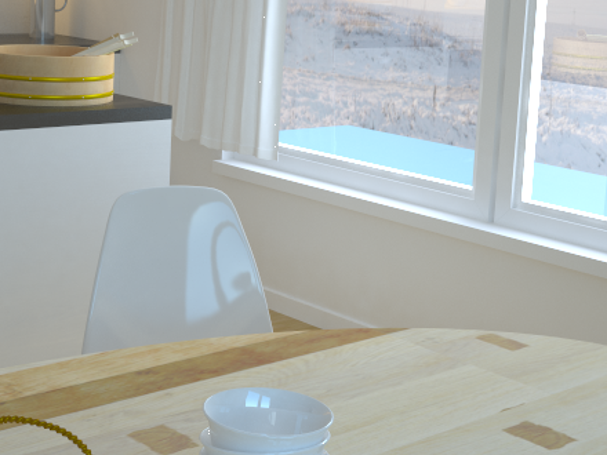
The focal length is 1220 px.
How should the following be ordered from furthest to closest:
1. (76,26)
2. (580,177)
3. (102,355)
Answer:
(76,26)
(580,177)
(102,355)

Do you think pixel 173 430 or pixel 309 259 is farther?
pixel 309 259

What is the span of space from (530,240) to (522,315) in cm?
26

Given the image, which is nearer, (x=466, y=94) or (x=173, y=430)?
(x=173, y=430)

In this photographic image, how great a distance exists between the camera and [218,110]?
15.7 ft

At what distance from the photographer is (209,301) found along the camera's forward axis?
262 centimetres

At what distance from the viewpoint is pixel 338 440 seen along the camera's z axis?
175 cm

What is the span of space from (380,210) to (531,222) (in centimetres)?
59

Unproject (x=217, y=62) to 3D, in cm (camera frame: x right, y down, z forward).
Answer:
(-34, -65, 476)

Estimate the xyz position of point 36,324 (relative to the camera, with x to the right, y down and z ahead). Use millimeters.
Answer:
(-722, 261, 3337)

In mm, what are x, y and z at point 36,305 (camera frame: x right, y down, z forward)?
(-720, 208, 3324)

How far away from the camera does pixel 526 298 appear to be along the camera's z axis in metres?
3.92

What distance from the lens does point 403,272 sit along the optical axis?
431 centimetres

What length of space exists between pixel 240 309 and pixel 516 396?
83cm

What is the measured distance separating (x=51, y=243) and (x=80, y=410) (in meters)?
1.56

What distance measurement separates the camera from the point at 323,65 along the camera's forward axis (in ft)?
15.2

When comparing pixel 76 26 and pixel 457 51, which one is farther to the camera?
pixel 76 26

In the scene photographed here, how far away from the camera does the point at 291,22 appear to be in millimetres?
4733

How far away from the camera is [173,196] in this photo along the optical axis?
2591 mm

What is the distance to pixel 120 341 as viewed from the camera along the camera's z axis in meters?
2.54

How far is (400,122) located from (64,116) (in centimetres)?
149

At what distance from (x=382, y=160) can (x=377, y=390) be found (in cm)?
256

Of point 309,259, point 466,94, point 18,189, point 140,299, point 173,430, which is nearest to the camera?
point 173,430
